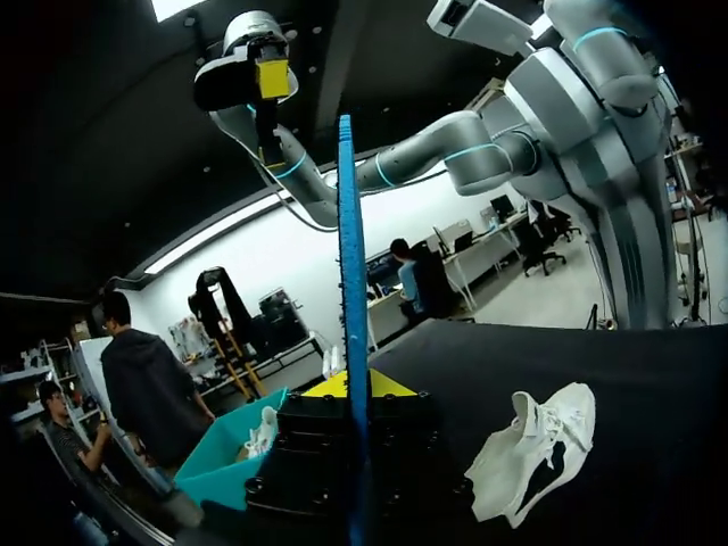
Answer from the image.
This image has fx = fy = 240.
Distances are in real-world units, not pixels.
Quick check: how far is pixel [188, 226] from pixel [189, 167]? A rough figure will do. Roughly 80 cm.
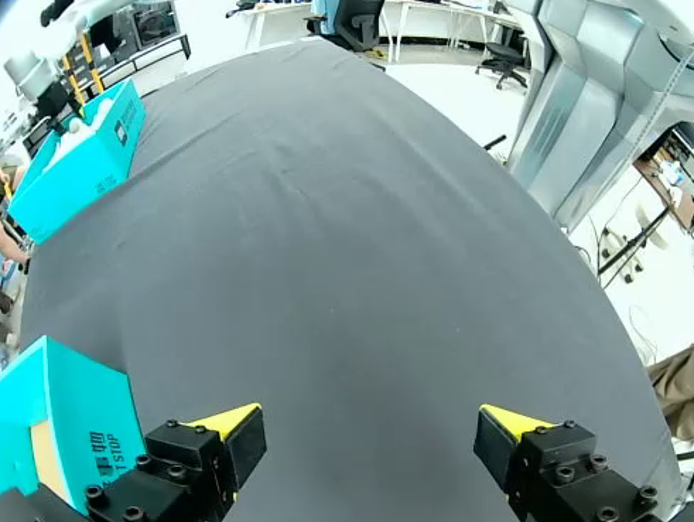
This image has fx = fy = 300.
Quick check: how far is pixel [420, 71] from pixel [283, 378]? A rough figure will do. Roughly 310 cm.
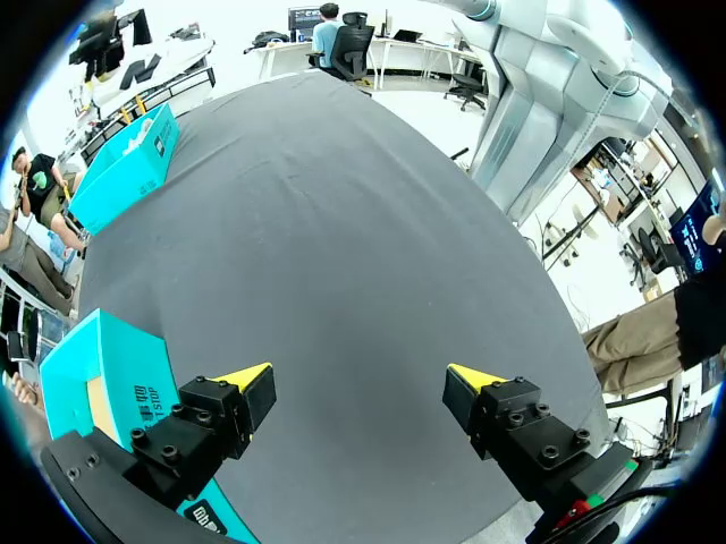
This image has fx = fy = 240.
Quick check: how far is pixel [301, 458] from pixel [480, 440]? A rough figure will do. Roughly 25 cm.
